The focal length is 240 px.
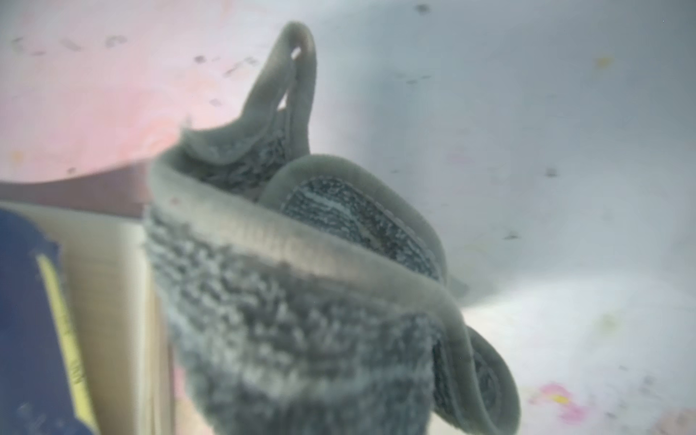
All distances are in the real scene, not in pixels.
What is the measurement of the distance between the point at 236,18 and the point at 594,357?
23.7 centimetres

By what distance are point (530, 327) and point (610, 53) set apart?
12.1 centimetres

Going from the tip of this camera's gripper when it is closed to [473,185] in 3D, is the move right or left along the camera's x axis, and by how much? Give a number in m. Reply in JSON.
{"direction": "right", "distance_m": 0.060}

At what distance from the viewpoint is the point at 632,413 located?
126 millimetres

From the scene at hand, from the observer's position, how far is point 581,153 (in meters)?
0.111

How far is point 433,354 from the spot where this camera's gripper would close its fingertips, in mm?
44

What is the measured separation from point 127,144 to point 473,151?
7.11 inches

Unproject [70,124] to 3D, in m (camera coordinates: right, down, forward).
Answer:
(-0.152, -0.050, 0.134)

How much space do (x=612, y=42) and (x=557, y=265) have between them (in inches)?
3.68

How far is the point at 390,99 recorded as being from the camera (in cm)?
11.6

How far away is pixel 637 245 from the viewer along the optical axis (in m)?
0.114

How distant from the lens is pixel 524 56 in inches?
4.25

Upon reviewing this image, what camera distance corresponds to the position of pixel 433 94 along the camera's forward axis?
4.48 inches

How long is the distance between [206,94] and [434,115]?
114 mm

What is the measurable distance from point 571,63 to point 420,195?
0.269ft

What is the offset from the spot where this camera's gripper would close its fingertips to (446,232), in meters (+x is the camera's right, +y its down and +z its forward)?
(0.049, -0.045, 0.027)

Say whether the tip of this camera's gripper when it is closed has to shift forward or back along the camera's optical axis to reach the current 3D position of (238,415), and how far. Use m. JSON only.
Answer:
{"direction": "back", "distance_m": 0.056}

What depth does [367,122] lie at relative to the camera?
0.118m

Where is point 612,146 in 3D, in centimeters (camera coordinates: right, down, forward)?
(11.9, -3.2, 11.0)

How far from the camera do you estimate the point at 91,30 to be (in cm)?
12.5

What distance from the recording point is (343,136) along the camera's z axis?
0.395 feet

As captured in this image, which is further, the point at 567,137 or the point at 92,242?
the point at 92,242

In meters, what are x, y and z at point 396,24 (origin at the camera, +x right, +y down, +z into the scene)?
(0.022, -0.084, 0.111)
